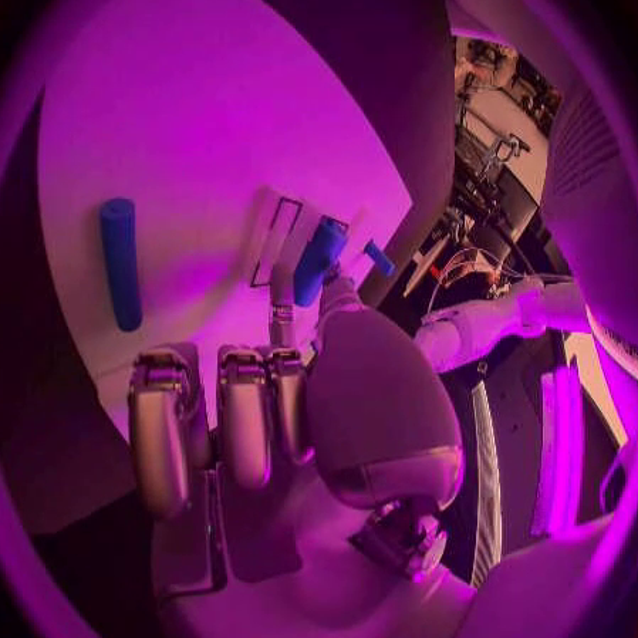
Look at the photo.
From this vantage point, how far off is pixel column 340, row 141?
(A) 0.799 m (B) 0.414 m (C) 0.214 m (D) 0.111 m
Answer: D
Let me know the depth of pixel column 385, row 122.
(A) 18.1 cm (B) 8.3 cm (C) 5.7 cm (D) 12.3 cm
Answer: D
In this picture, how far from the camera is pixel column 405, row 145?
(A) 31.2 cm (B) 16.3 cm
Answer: B
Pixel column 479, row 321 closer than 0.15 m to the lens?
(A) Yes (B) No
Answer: B
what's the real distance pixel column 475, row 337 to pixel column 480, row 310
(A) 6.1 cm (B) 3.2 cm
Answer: A
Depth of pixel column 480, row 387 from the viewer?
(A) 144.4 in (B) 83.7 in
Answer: B
